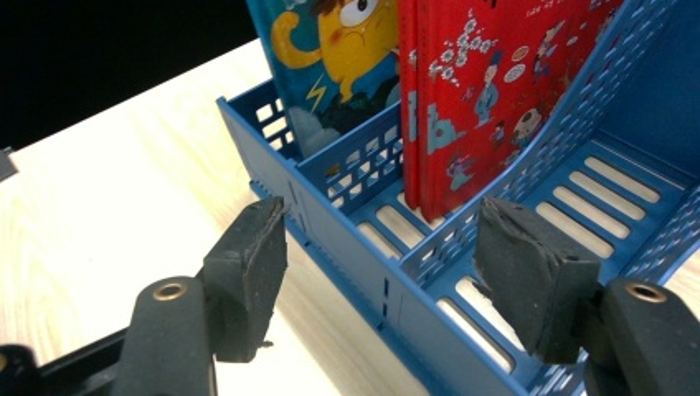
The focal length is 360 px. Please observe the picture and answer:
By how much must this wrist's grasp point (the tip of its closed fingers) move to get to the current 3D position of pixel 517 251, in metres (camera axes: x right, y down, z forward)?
(0.025, 0.004, -0.040)

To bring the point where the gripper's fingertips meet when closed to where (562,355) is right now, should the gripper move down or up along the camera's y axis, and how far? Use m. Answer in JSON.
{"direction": "down", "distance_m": 0.023}

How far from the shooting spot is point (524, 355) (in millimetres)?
220

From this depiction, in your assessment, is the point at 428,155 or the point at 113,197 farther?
the point at 113,197

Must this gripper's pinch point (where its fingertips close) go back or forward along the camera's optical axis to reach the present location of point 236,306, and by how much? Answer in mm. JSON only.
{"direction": "back", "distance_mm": 43}

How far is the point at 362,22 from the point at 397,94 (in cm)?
7.5

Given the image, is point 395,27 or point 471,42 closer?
point 471,42

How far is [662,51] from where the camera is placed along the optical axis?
0.249 metres

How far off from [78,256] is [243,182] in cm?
14.3

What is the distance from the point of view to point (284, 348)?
0.235 m

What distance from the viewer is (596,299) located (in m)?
0.062

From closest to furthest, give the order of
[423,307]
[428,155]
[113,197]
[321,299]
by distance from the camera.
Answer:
1. [423,307]
2. [428,155]
3. [321,299]
4. [113,197]

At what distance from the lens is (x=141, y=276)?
273 millimetres

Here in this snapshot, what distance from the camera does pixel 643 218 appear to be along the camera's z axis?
0.883 ft

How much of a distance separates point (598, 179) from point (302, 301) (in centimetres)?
25.7

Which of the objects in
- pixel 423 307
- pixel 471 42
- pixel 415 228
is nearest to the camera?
pixel 423 307

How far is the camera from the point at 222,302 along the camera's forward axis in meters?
0.069

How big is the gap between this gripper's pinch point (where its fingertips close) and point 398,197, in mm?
190

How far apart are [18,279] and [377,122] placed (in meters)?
0.303

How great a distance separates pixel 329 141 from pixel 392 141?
2.16 inches

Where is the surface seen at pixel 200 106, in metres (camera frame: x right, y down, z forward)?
(-0.162, -0.099, 0.388)

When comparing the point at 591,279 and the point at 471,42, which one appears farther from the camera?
the point at 471,42

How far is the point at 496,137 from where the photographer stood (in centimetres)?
25.4

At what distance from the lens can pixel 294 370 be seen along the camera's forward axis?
0.227m

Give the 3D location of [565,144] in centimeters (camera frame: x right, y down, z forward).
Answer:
(15.6, -3.8, 25.7)

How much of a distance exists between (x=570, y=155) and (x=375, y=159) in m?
0.177

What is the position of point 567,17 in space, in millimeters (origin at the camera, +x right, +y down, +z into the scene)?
(131, -108, 214)
